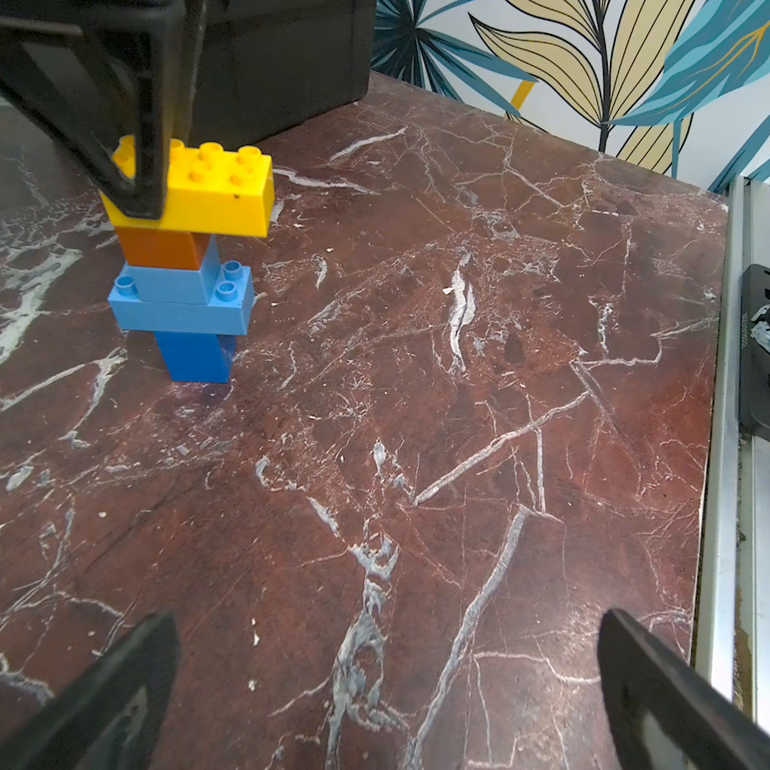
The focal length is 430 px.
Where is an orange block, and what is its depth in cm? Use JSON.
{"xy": [172, 249], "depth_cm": 19.3}
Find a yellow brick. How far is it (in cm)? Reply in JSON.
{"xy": [219, 185], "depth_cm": 17.4}
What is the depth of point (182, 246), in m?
0.191
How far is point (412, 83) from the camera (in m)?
0.669
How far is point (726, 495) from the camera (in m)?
0.251
